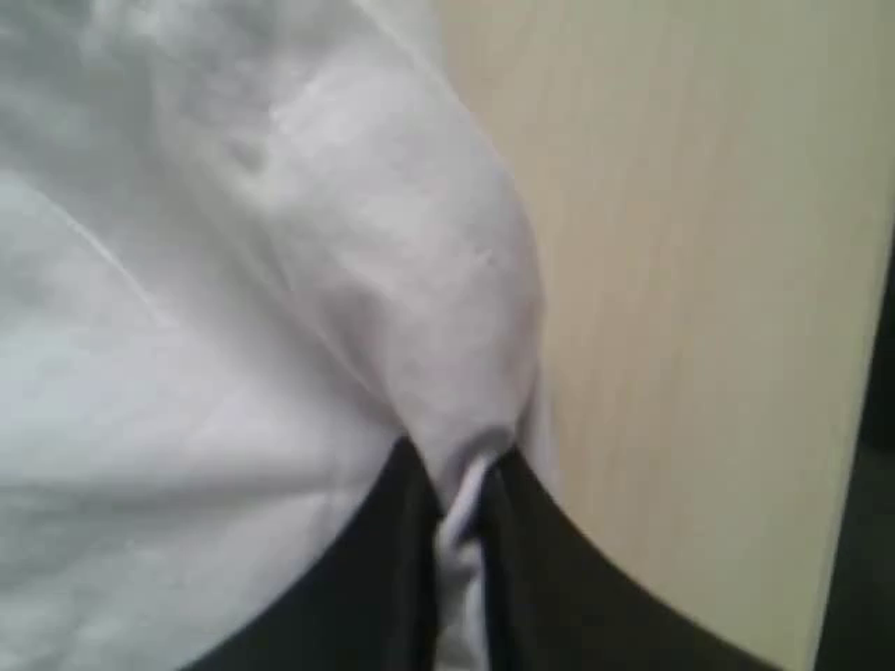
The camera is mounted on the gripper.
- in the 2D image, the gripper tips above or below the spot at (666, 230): below
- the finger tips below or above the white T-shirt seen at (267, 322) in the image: below
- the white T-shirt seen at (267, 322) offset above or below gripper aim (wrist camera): up 2.3cm
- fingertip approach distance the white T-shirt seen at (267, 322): 1.9cm
